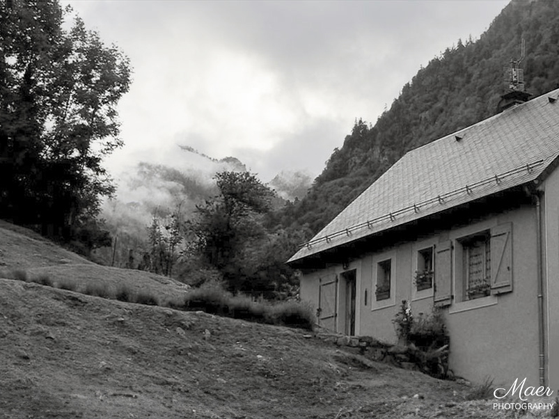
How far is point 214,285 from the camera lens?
26.7m

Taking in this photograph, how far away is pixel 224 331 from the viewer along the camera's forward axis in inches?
802

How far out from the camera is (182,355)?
18.5 metres

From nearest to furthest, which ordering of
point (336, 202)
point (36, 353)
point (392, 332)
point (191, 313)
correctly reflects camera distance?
point (36, 353) → point (191, 313) → point (392, 332) → point (336, 202)

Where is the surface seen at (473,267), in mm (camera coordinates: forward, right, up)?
(24164, 4923, -1479)

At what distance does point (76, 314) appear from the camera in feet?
62.4

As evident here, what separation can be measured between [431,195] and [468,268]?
9.85 feet

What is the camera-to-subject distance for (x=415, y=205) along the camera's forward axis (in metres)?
26.2

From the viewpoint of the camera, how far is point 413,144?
74488 mm

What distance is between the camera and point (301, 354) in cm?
1997

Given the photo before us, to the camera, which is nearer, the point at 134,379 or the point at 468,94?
the point at 134,379

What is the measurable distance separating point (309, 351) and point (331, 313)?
8.82 m

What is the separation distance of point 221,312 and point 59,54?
90.8 ft

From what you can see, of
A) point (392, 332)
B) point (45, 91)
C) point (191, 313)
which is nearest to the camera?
point (191, 313)

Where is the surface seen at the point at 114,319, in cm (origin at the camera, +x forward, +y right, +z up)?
(1928, -336, -224)

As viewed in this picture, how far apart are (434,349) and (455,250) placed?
2.65 m

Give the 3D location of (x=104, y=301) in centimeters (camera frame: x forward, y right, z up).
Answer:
(2033, -376, -196)

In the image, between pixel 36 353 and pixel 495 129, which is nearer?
pixel 36 353

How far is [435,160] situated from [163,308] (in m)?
12.7

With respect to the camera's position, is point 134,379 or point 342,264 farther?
point 342,264

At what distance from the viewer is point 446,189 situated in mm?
25944

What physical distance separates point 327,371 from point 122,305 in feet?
15.4

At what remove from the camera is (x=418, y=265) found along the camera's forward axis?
25.8m
